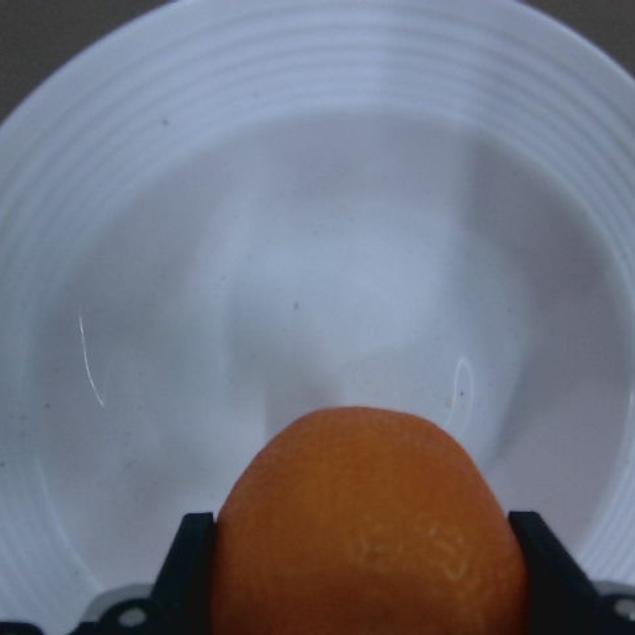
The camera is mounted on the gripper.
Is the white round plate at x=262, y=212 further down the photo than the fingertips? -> no
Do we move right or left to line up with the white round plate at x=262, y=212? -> left
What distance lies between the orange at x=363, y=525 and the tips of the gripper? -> 47mm
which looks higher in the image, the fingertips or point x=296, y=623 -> the fingertips
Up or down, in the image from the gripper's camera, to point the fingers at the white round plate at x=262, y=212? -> up
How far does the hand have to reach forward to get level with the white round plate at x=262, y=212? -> 7mm
